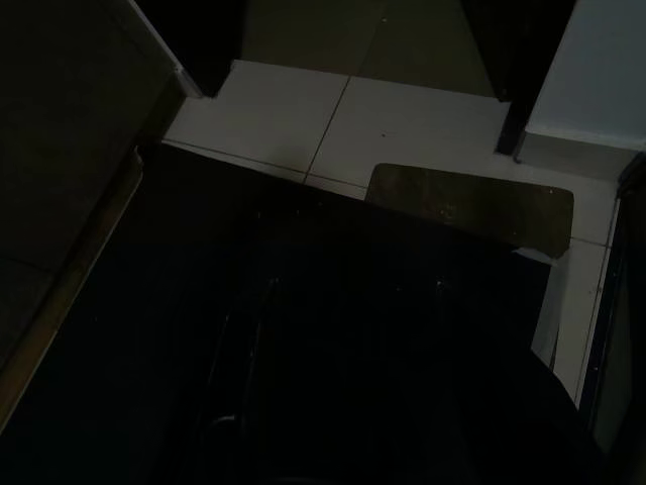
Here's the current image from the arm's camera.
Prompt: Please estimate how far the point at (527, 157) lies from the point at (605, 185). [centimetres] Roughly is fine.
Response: Straight-line distance, the point at (527, 157) to the point at (605, 185): 14 cm.

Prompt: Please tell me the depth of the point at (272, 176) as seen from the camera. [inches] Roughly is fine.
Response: The range from the camera to the point at (272, 176) is 35 in.

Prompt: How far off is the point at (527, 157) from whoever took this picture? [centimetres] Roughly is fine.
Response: Looking through the camera, the point at (527, 157) is about 76 cm away.

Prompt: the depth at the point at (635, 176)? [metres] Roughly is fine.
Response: From the lens, the point at (635, 176) is about 0.67 m away.

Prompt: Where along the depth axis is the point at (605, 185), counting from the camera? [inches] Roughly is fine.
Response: From the viewpoint of this photo, the point at (605, 185) is 29 in away.

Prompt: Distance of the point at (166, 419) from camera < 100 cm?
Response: yes

